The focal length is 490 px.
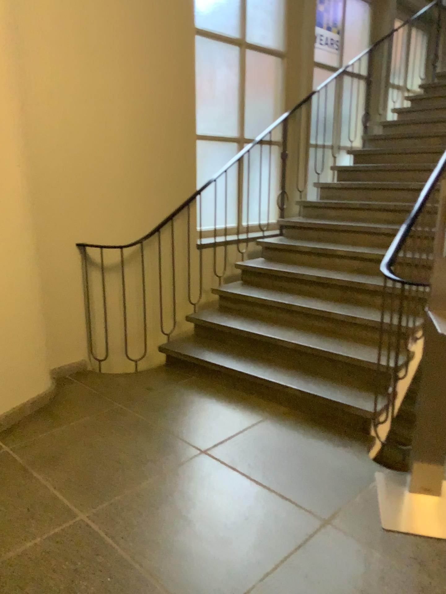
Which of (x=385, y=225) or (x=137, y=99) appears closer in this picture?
(x=137, y=99)

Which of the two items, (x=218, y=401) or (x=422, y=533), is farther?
(x=218, y=401)

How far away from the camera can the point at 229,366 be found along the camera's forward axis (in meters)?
3.19

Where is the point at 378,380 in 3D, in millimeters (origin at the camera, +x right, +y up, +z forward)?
(924, -532, 2887)

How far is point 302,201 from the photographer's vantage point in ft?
15.6

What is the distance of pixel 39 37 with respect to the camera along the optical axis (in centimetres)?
290

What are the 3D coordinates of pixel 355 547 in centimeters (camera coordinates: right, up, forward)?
(50, -97, 184)

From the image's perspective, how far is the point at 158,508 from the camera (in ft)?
6.69

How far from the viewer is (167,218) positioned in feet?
12.1

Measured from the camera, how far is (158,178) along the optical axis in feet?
12.3

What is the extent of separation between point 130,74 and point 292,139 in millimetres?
1857

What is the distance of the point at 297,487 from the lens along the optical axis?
220 cm

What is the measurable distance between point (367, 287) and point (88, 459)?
7.43 feet

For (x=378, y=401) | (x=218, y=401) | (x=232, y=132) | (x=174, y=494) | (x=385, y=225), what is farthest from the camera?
(x=232, y=132)

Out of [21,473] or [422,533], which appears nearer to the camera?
[422,533]

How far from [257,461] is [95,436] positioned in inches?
34.5

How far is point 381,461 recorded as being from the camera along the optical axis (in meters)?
2.40

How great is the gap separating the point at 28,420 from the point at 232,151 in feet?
9.69

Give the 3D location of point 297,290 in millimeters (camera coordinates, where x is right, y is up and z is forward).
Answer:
(589, 3, 3828)

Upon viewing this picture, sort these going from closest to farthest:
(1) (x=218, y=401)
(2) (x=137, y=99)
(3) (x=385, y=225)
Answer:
(1) (x=218, y=401) → (2) (x=137, y=99) → (3) (x=385, y=225)

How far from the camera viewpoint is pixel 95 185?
335 centimetres

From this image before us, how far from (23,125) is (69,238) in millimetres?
758

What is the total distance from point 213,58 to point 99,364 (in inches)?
107
